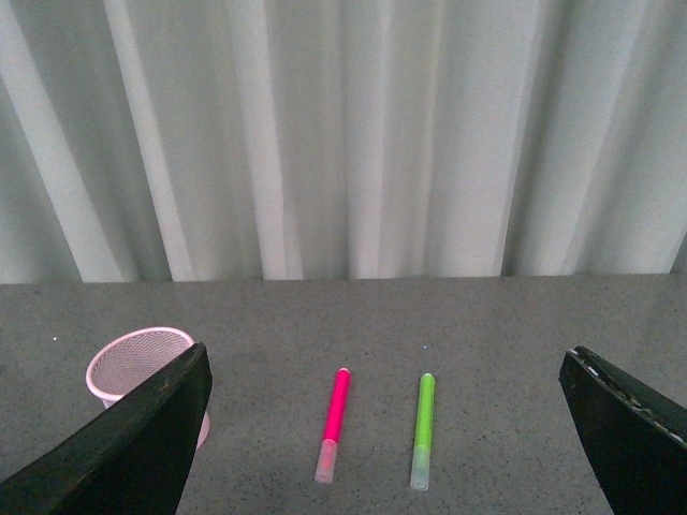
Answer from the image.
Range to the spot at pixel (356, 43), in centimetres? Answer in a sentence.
The camera sees the spot at pixel (356, 43) at a depth of 51.9 centimetres.
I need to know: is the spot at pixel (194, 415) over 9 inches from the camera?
No.
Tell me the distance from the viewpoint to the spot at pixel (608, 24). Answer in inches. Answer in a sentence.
Measured from the camera, the spot at pixel (608, 24) is 19.6 inches away.
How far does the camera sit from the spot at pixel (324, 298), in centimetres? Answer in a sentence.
In camera coordinates, the spot at pixel (324, 298) has a depth of 63.3 centimetres.
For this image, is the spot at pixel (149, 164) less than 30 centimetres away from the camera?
No.
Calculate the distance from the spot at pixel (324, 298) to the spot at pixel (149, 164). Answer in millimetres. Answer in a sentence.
The distance from the spot at pixel (324, 298) to the spot at pixel (149, 164) is 305 millimetres.
